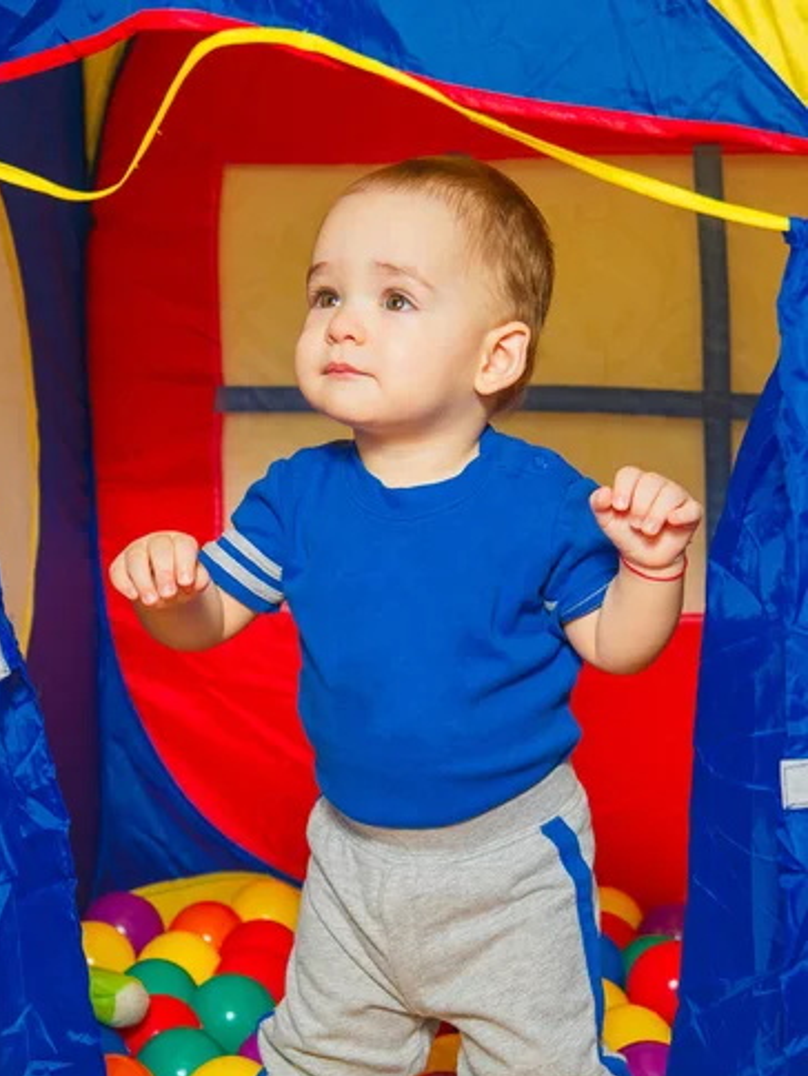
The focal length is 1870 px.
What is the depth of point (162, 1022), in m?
1.897
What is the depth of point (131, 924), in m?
2.096
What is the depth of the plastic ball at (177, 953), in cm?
203.7
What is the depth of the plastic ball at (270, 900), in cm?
211.5
